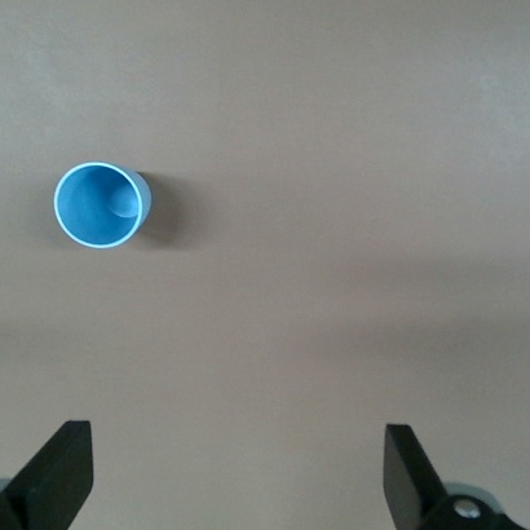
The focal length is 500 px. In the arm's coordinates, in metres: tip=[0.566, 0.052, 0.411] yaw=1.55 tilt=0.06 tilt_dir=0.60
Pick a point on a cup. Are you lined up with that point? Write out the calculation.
Cup: pixel (101, 198)
Going straight down, the gripper lands at: (249, 246)
Offset right in the picture ≈ -0.157 m
Offset up in the picture ≈ 0.056 m
Picture right, in the arm's axes = (cos(yaw), sin(yaw)) = (cos(1.55), sin(1.55)) = (0.021, 1.000)
Picture up, in the arm's axes = (-sin(yaw), cos(yaw)) = (-1.000, 0.021)
Move = offset right × picture right + offset up × picture up = -0.157 × (0.021, 1.000) + 0.056 × (-1.000, 0.021) = (-0.059, -0.156) m
Goal = tip + move = (0.566, 0.052) + (-0.059, -0.156) = (0.507, -0.104) m
Distance to move = √((-0.059)² + (-0.156)²) = 0.167 m
Lined up (within 0.02 m)? 0.167 ≥ 0.02, so no
